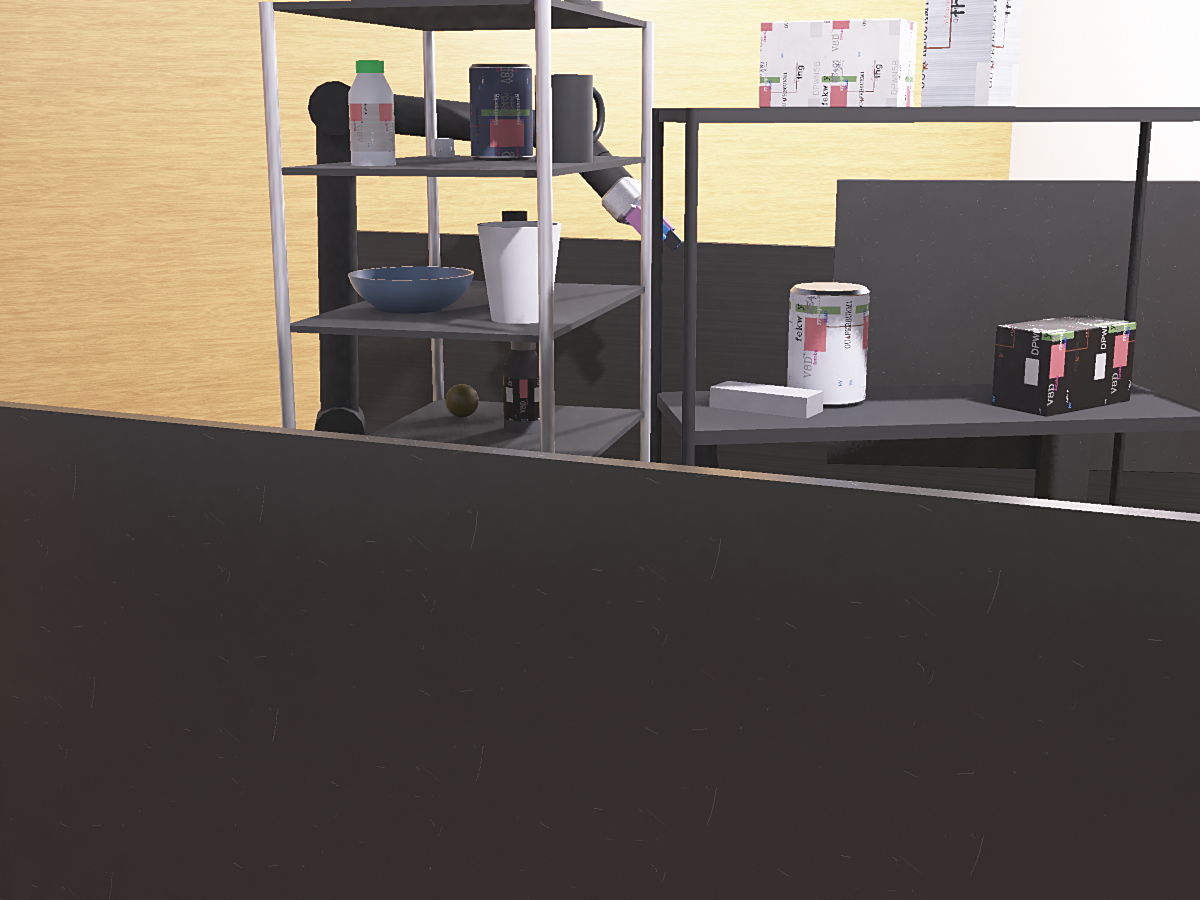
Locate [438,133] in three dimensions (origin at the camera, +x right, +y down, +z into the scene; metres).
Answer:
(-0.224, -0.438, 1.986)

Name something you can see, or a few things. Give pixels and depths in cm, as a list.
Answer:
- ball (462, 400): 183.0 cm
- box (837, 63): 124.7 cm

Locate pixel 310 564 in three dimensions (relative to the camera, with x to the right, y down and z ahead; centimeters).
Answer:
(-25.5, 10.1, 126.3)

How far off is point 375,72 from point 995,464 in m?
0.836

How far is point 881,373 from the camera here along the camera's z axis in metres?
1.683

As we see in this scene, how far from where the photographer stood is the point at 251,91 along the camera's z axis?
396.7cm

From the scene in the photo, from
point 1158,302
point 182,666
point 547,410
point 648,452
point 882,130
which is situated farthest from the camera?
point 882,130

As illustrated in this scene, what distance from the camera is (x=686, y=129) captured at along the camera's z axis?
1.186 meters

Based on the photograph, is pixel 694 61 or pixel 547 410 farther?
pixel 694 61

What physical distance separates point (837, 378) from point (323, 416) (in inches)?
35.06

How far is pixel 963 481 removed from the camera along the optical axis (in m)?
2.189

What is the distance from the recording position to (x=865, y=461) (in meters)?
1.710

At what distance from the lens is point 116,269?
3.912m

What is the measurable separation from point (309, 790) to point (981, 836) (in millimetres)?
604

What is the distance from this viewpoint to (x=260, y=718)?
4.338 ft

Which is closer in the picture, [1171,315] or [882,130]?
[1171,315]

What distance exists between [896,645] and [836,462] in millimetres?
657

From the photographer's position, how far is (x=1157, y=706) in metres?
1.009
